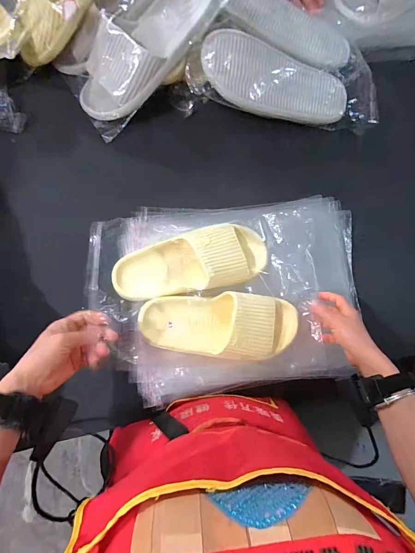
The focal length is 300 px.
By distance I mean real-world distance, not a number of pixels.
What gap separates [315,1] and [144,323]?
758 millimetres

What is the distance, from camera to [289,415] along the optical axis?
46.1 centimetres

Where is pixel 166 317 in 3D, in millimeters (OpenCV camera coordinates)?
(-68, 68, 497)

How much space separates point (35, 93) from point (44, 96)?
0.016 metres

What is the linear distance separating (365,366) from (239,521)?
1.056 ft

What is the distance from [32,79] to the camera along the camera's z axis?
1.784 feet

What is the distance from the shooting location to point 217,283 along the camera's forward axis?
47.8cm

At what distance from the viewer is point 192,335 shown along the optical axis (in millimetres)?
495

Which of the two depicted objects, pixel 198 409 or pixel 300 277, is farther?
pixel 300 277

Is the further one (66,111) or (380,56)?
(380,56)

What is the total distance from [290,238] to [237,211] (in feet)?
0.347

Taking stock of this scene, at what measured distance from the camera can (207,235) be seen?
19.33 inches

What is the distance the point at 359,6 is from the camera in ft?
2.036

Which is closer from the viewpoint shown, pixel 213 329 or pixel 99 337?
pixel 99 337

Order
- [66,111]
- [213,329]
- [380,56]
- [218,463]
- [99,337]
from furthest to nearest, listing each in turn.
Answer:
[380,56] → [66,111] → [213,329] → [99,337] → [218,463]

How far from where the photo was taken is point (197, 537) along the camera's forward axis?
0.549ft

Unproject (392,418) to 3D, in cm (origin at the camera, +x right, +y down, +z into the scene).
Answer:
(23.0, 17.7, 37.4)

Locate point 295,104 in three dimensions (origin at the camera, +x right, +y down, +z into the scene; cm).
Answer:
(16.4, -31.8, 55.6)

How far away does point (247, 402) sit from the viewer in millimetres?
451

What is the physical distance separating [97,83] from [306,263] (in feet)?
1.595

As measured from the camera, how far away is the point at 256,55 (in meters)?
0.533

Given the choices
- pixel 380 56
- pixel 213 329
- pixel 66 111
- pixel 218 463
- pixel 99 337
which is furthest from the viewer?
pixel 380 56

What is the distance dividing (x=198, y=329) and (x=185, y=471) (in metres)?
0.292
